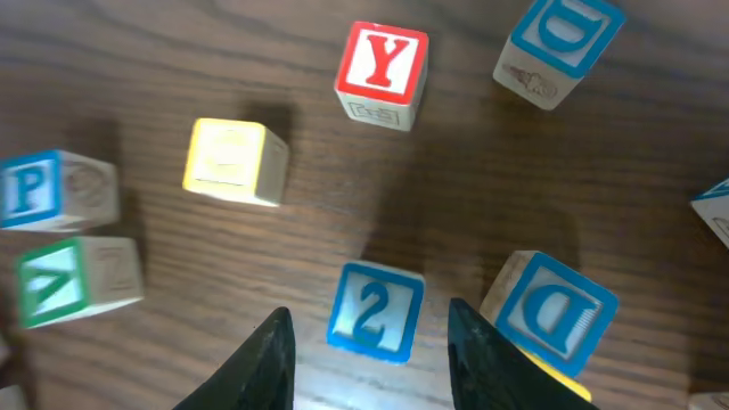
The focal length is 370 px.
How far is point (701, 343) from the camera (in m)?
0.137
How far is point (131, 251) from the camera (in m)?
0.174
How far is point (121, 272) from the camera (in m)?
0.164
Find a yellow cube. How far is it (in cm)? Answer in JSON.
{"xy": [234, 161], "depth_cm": 14.2}
